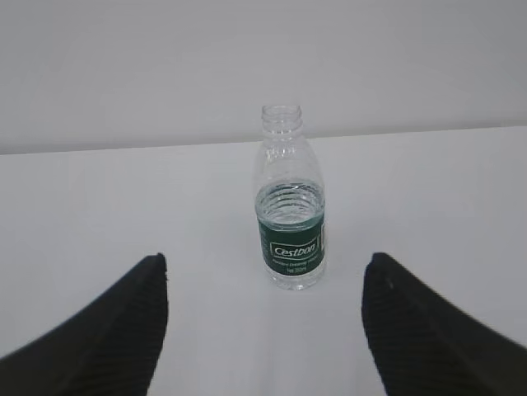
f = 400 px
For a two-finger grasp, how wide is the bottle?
59 mm
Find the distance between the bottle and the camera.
328 mm
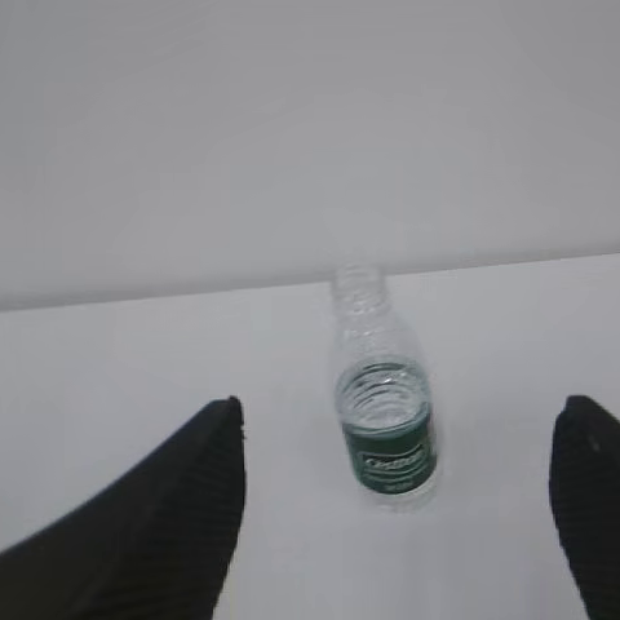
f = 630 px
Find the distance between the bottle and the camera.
368 mm
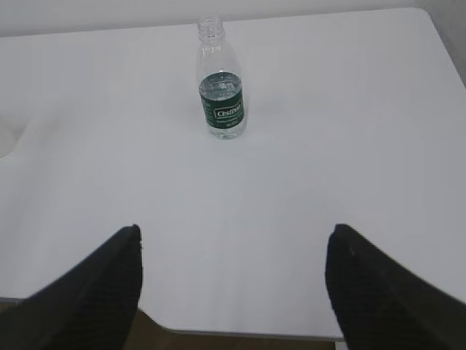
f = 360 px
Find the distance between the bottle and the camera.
461 mm
